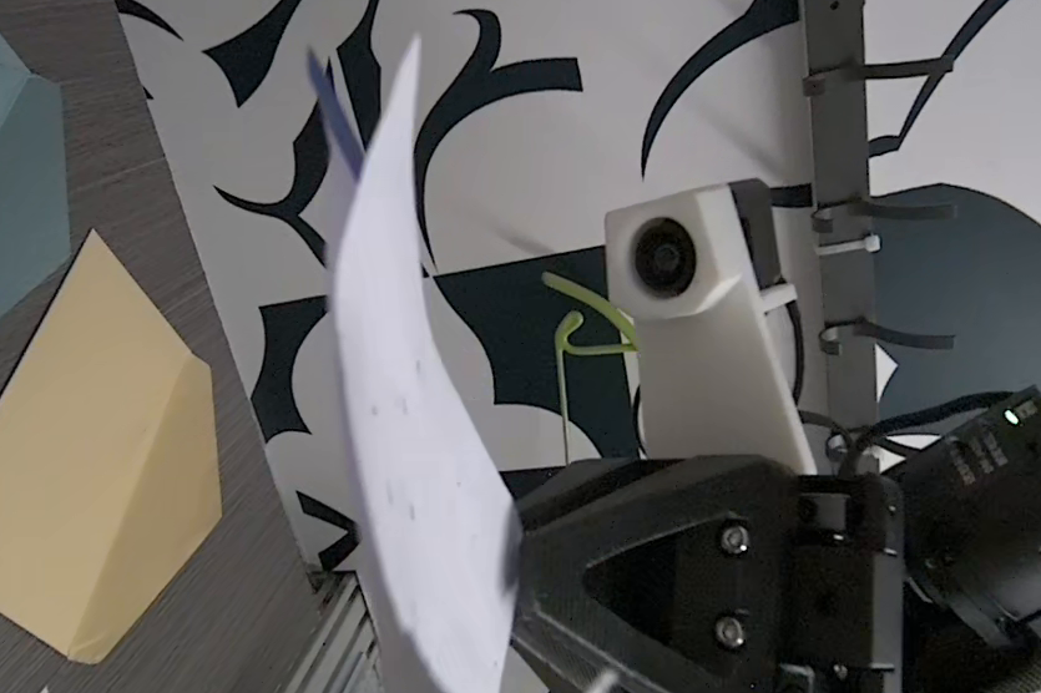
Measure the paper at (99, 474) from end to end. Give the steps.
Real size ~ 21.5 cm
Endpoints: (18, 622), (177, 334)
Size in pixels = sqrt((177 - 18)**2 + (622 - 334)**2) = 329 px
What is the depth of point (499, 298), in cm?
63.5
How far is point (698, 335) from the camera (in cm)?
23.2
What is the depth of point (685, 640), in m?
0.21
